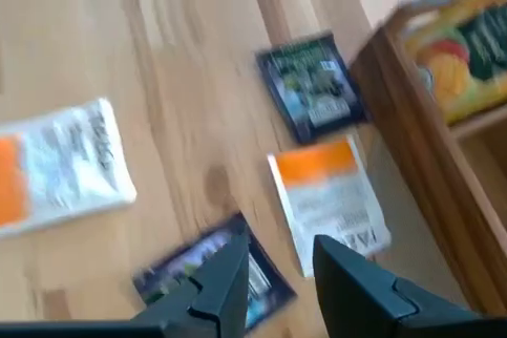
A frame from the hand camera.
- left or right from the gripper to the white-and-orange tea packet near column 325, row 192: Right.
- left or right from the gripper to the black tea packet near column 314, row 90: Right.
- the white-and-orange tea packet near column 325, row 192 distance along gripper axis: 120mm.
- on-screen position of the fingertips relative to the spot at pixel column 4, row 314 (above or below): Above.
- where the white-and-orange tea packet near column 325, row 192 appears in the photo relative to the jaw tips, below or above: Above.
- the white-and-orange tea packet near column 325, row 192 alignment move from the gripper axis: Right 37mm, down 27mm.
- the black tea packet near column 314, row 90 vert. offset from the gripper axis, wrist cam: Up 37mm.
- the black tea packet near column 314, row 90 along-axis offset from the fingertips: 162mm.
